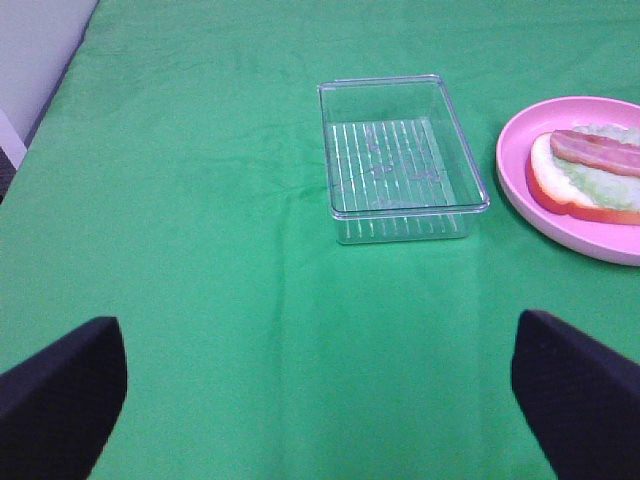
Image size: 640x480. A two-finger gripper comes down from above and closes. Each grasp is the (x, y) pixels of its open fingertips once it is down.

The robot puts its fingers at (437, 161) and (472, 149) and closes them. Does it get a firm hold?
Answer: Yes

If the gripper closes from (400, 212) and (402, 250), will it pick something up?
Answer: Yes

